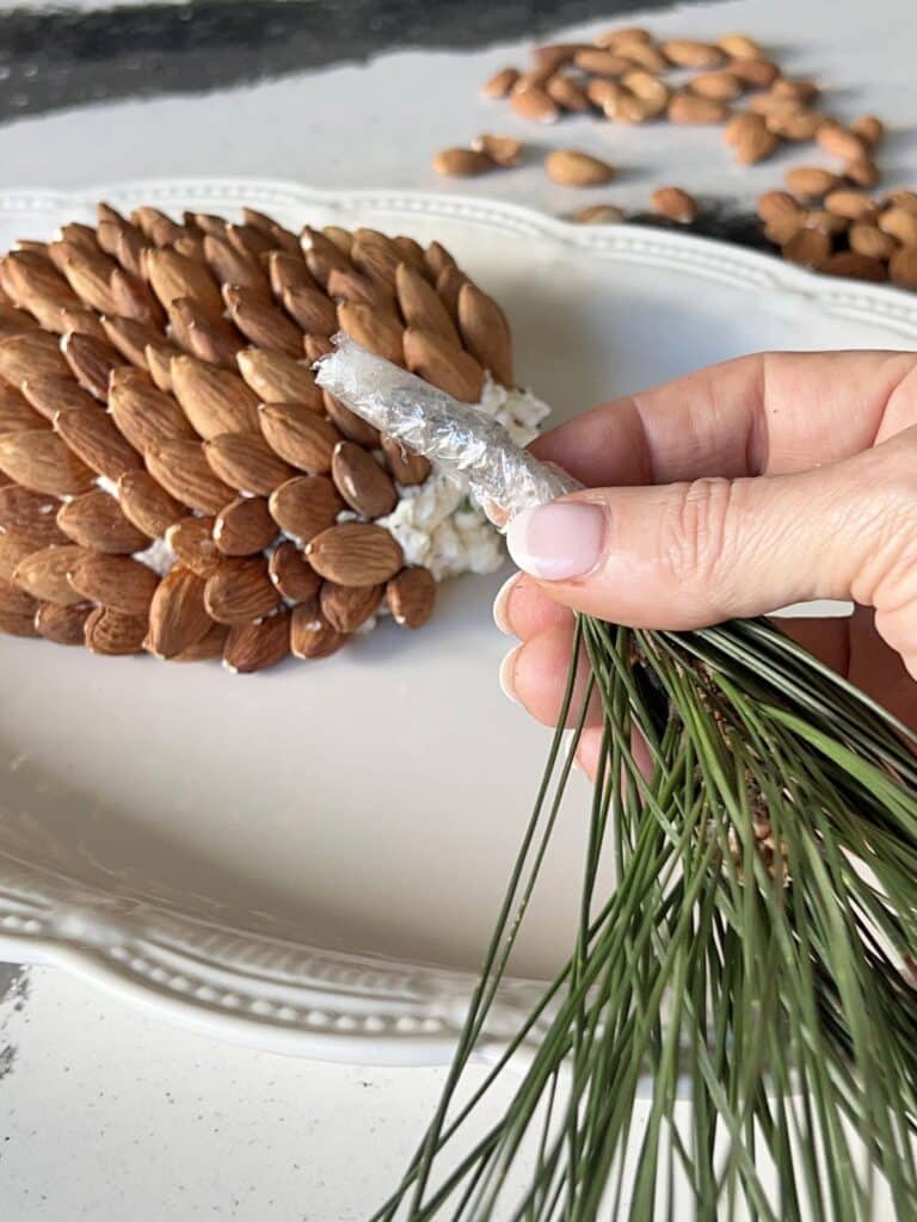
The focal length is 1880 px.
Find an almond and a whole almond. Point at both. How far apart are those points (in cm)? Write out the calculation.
Almond: at (355, 554), depth ≈ 37.0 cm
Whole almond: at (486, 337), depth ≈ 38.5 cm
Gap in the image plane ≈ 5.2 cm
Depth gap = 38.5 - 37.0 = 1.5 cm
Total distance = sqrt(gap in the image plane^2 + depth gap^2) = sqrt(5.2^2 + 1.5^2) = 5.4 cm
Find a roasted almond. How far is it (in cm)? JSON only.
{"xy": [177, 613], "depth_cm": 37.1}
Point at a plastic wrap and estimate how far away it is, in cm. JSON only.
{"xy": [441, 430], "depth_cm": 30.6}
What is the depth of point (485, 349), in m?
0.39
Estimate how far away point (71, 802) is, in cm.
37.0
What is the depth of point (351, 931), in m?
0.35
